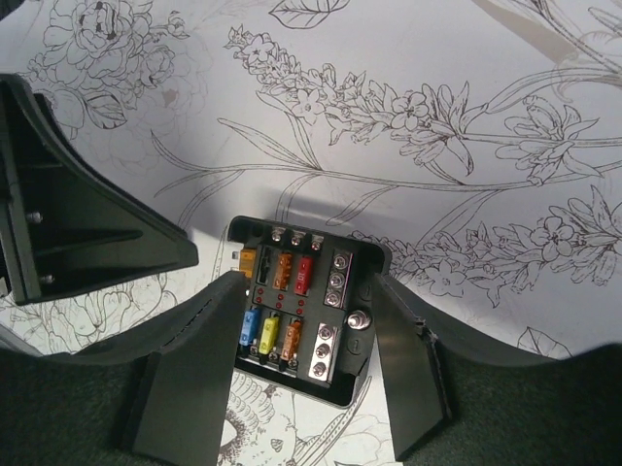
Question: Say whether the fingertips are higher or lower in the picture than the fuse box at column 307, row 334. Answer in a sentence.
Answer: The fingertips are higher in the picture.

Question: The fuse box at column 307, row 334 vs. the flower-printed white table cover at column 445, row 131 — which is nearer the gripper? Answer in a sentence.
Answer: The hand is nearer to either the fuse box or the flower-printed white table cover, and that one is the fuse box.

